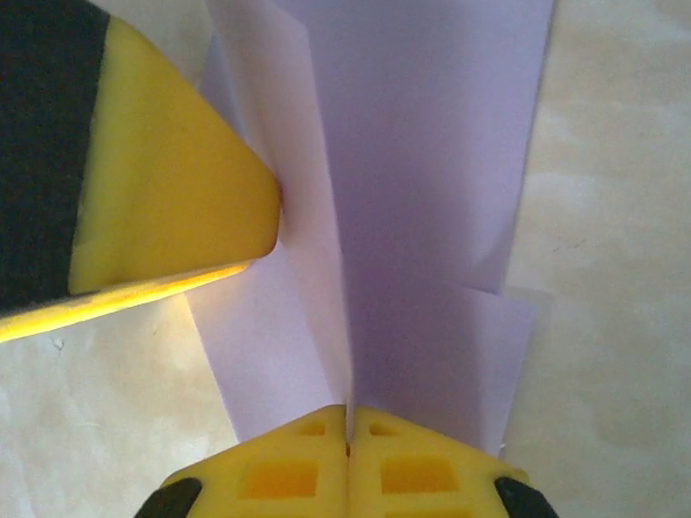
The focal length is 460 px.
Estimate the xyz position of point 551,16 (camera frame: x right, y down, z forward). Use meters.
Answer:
(0.041, -0.049, 0.091)

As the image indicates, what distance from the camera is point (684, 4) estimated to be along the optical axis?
0.081 meters

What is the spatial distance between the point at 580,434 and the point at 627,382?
1.2 cm

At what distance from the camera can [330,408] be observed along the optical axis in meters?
0.088

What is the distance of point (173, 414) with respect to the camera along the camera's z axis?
0.416ft

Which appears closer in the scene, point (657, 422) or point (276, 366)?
point (657, 422)

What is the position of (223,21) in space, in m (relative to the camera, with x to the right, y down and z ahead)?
(-0.037, -0.071, 0.136)

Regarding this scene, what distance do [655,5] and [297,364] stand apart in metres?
0.102

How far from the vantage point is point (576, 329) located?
8.3cm

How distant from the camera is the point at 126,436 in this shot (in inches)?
5.30

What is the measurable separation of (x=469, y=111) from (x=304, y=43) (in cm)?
5.0

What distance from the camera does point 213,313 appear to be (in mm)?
124

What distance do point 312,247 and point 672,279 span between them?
7.1 cm

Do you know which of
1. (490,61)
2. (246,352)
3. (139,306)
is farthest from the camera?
(139,306)

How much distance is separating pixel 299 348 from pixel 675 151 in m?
0.085

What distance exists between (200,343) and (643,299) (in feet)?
0.340

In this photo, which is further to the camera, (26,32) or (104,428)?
(104,428)

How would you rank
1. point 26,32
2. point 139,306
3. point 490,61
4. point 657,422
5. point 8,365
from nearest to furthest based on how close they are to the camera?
1. point 26,32
2. point 657,422
3. point 490,61
4. point 139,306
5. point 8,365

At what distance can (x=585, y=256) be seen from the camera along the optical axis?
83 mm

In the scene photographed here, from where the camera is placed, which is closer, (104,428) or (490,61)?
(490,61)

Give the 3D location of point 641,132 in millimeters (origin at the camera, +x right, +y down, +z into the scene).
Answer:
(53, -23, 81)

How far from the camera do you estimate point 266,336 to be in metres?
0.114

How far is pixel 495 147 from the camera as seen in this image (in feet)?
0.307
